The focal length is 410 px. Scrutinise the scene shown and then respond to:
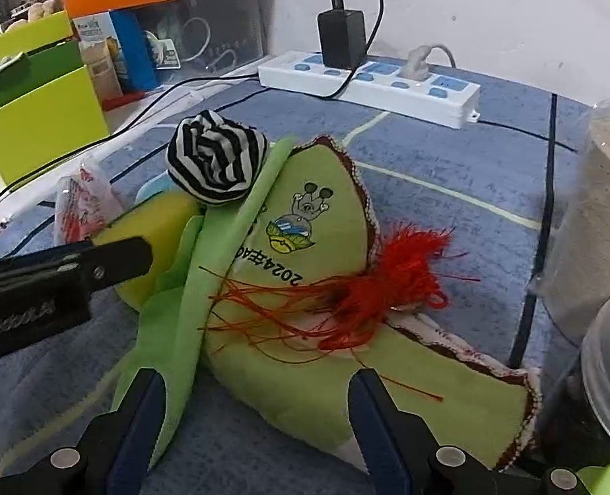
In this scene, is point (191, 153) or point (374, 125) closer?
point (191, 153)

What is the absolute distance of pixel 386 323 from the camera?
0.190m

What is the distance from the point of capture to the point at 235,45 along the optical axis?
0.564 meters

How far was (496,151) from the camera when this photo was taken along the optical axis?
1.050 feet

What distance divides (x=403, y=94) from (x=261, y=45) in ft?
1.104

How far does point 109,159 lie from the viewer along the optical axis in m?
0.357

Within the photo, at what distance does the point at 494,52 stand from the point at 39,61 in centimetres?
53.7

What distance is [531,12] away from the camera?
1.221 feet

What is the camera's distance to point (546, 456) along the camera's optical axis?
13.3 centimetres

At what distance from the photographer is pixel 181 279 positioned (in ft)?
0.693

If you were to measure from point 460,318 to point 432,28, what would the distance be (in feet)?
1.415

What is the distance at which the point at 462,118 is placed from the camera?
1.168 feet

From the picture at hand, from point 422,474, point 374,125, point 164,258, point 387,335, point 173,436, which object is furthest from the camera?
point 374,125

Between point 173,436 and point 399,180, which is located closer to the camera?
point 173,436

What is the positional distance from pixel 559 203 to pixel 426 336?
17.0 cm

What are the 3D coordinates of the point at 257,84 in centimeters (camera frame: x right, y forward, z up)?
(-5.6, 49.0, 21.1)

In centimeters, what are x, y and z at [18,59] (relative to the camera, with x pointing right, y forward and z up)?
(-29.8, 32.3, 21.3)

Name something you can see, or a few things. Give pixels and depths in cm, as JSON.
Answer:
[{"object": "green embroidered cloth", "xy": [309, 243], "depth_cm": 18.5}]
